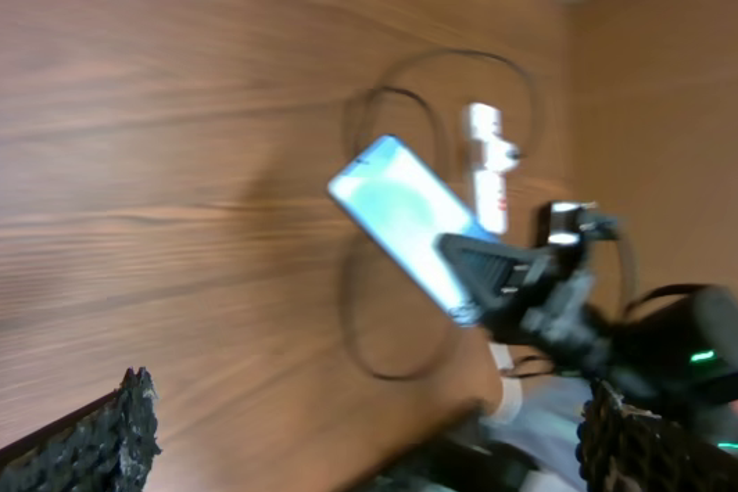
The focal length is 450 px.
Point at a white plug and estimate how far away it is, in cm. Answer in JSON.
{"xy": [494, 154], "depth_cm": 68.8}
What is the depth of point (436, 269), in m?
0.36
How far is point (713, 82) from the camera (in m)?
0.82
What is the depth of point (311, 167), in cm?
51.4
